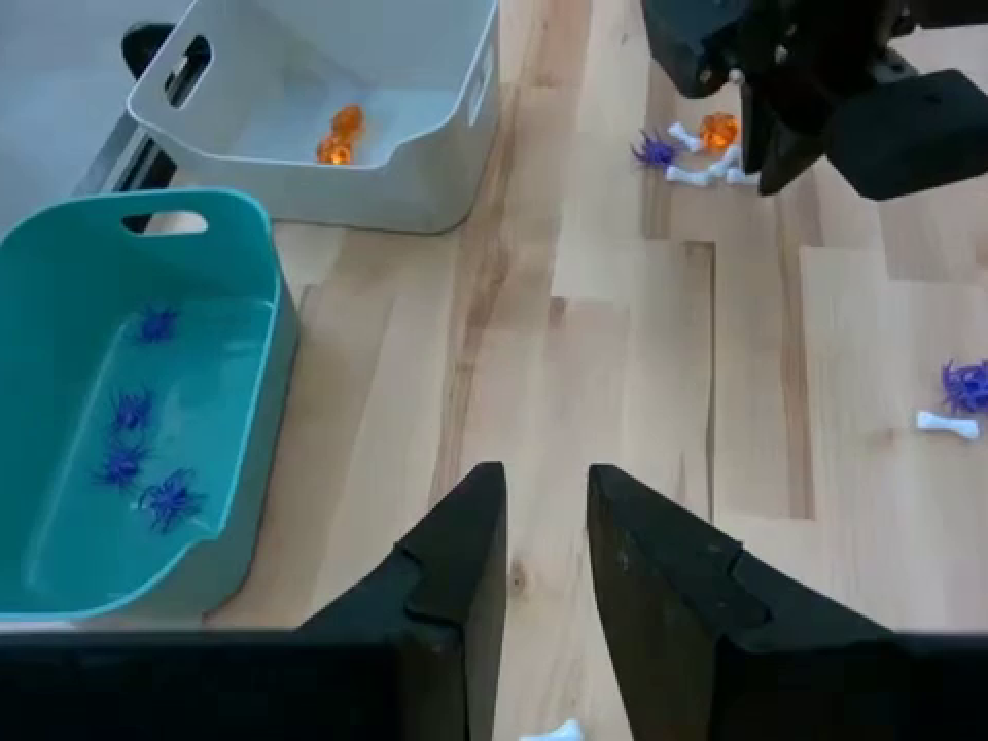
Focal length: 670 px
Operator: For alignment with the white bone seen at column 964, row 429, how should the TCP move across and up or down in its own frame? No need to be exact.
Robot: right by 20 centimeters / down by 7 centimeters
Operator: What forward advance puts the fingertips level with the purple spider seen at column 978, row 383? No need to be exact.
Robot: 19 centimeters
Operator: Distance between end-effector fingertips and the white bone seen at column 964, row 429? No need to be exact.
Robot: 28 centimeters
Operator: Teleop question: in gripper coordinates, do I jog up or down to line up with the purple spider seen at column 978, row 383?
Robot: down
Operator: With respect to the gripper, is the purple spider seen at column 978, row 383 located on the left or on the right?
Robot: right
